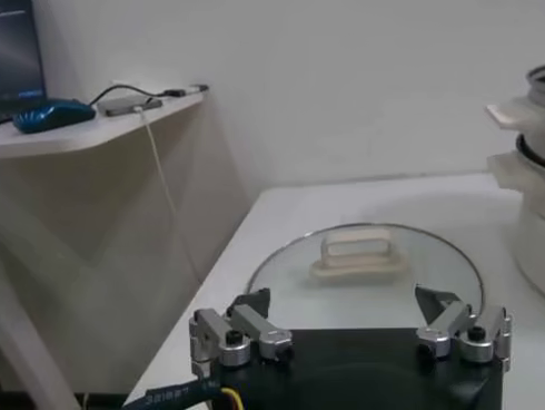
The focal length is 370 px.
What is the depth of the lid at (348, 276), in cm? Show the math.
True span ≈ 28.4 cm
Endpoints: (253, 276), (478, 276)
Span in pixels = 478 - 253 = 225 px
Distance = focal length * true span / span in pixels = 370 * 28.4 / 225 = 46.7 cm
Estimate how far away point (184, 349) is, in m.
0.386
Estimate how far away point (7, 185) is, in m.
0.873
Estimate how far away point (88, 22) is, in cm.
70.1
